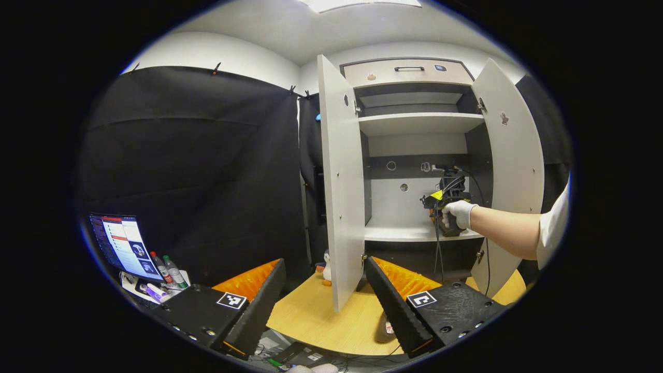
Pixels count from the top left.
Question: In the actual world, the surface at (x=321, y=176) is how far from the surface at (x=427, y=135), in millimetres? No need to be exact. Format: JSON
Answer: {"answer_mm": 783}

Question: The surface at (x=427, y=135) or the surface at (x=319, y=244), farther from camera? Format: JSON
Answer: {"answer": "surface at (x=319, y=244)"}

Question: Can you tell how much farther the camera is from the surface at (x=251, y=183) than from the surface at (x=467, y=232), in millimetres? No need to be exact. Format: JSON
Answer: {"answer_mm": 490}

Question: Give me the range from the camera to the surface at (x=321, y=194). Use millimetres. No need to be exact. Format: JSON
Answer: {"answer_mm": 1232}

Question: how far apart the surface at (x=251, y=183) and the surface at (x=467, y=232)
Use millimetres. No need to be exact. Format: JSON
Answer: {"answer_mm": 1085}

